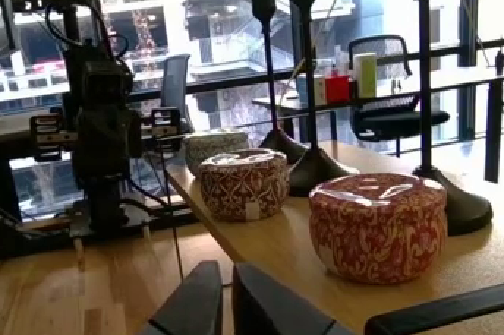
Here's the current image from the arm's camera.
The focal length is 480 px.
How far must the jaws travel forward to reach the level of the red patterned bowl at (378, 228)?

9.6 centimeters or so.

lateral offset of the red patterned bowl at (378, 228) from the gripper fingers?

I'd say 7.3 centimeters right.

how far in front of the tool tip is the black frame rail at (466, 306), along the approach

It's 6.6 centimeters.

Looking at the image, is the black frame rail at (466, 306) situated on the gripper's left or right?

right

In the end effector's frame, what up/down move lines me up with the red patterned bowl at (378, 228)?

It's 3.0 centimeters down.

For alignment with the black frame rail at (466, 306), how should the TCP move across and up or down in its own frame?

Go 10.0 centimeters right and 5.1 centimeters down.

